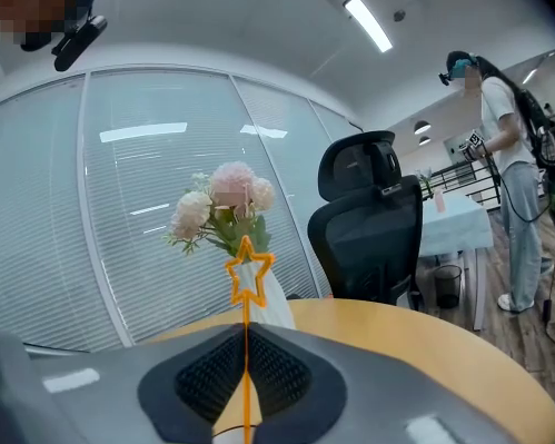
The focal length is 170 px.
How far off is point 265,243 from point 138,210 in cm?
67.8

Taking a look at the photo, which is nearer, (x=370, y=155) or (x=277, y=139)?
(x=370, y=155)

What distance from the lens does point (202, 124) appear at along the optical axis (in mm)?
908

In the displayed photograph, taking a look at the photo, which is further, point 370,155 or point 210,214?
point 370,155

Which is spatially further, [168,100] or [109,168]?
[168,100]

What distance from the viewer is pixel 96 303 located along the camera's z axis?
1.232ft

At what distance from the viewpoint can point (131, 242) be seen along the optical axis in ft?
1.762

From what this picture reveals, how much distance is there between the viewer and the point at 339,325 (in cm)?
33.2

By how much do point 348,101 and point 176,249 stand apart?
14.199ft

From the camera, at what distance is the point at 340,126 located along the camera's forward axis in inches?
94.00

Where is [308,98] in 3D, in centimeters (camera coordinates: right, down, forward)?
(44.3, -158.8, 197.0)

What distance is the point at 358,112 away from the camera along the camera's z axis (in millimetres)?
3341

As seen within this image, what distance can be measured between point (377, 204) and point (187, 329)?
788 mm

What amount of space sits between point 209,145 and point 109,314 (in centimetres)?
98.6

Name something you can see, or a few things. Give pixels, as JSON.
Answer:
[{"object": "star stick", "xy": [247, 314]}]

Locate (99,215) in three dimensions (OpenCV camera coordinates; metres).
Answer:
(-0.731, -0.050, 0.472)

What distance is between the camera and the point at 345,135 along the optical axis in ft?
7.766

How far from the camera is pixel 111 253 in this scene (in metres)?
0.473
